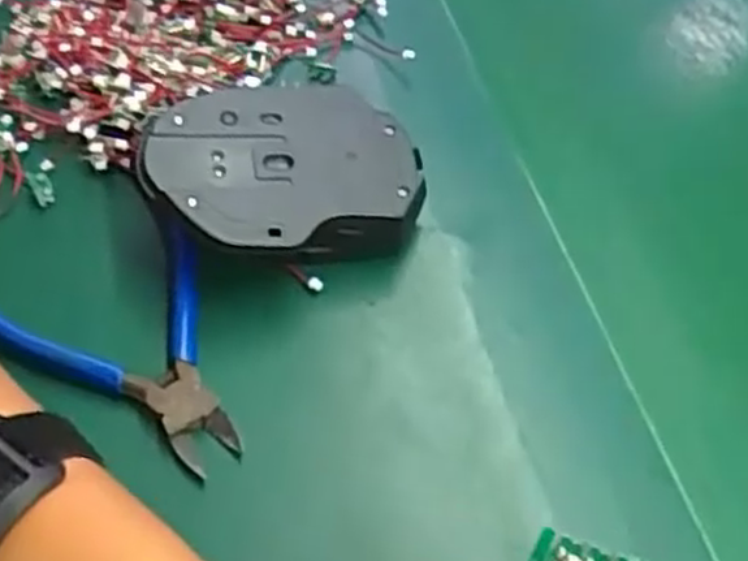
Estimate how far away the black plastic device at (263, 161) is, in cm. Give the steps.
Edge pixels: (139, 181), (422, 163)
Physical size ~ 11.7 cm
Size in the image = sqrt((422 - 139)**2 + (181 - 163)**2) = 284 px
Focal length ~ 960 px
Distance from the camera = focal length * physical size / size in the image = 960 * 11.7 / 284 = 39.5 cm
